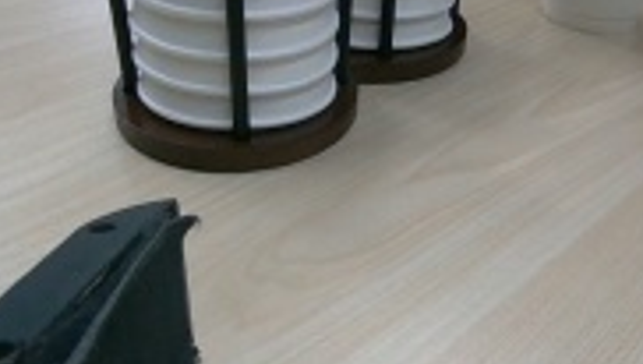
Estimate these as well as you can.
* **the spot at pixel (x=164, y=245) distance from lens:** 3.6 inches.
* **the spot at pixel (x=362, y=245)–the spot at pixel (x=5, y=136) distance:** 6.0 inches.
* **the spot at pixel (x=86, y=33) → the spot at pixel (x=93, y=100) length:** 2.7 inches.
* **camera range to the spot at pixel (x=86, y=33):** 15.6 inches.
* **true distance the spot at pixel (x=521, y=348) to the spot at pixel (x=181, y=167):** 5.7 inches.
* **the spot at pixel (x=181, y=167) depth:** 11.9 inches.
